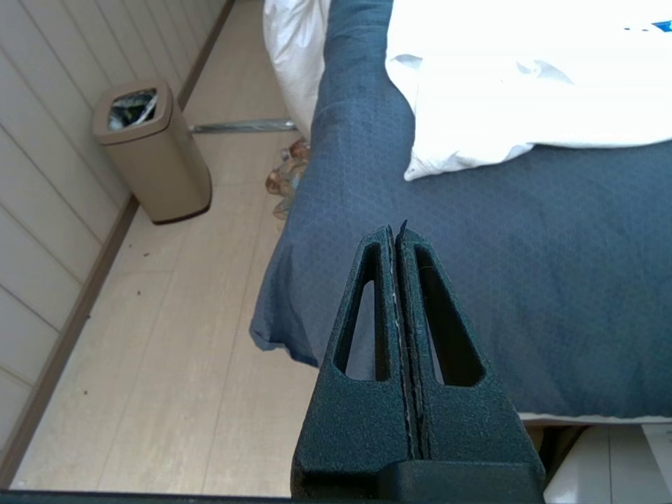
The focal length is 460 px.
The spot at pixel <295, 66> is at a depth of one hundred centimetres.
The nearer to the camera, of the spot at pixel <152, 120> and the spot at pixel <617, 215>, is the spot at pixel <617, 215>.
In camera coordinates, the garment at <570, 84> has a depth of thirty-eight centimetres.
